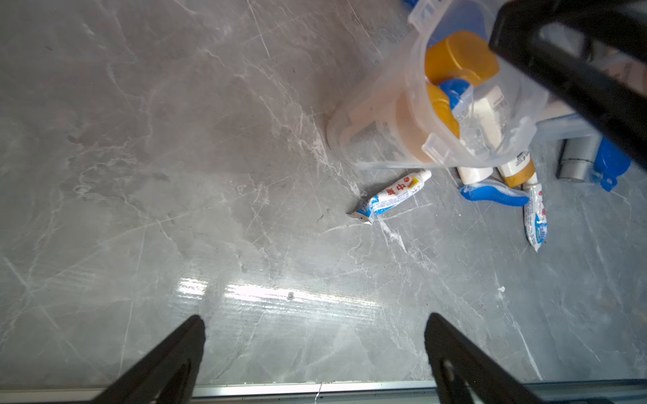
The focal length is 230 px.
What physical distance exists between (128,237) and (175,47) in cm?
15.3

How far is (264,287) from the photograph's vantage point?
221mm

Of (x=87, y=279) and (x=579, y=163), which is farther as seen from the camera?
(x=579, y=163)

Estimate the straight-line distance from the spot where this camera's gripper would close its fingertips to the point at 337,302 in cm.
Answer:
16.0

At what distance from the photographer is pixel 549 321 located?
1.136 ft

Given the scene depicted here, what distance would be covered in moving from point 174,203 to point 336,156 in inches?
6.05

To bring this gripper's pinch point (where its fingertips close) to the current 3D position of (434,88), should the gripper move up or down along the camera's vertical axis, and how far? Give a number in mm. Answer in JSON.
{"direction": "up", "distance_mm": 105}

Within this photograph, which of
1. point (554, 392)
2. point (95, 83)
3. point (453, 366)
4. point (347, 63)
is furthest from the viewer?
point (554, 392)

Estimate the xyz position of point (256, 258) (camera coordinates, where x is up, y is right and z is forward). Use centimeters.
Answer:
(-5.4, -5.7, 21.7)

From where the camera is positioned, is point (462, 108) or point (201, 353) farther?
point (462, 108)

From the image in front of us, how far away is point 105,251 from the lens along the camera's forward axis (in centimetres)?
18.3

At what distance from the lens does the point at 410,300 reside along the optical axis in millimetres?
270

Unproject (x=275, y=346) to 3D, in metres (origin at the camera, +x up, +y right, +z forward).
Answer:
(-0.139, -0.040, 0.227)

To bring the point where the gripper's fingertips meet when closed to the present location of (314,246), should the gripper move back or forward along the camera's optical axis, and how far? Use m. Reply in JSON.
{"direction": "forward", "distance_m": 0.137}

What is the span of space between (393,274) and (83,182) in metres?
0.30

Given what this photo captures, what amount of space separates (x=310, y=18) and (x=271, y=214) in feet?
0.60

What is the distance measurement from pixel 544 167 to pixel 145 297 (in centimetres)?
50.4

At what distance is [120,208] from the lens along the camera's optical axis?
0.18 m

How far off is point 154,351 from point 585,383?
643mm

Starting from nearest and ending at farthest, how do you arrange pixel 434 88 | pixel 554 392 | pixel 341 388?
pixel 434 88, pixel 341 388, pixel 554 392

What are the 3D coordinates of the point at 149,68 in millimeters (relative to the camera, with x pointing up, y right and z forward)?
(99, -136, 185)

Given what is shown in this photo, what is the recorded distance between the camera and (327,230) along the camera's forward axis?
0.23 meters

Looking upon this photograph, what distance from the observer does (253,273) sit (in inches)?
8.54

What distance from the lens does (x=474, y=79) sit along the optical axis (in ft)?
0.42

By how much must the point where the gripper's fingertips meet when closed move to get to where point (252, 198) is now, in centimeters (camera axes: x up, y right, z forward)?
(5.1, -5.9, 11.8)

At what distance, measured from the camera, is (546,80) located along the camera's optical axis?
86mm

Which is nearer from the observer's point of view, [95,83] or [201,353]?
[201,353]
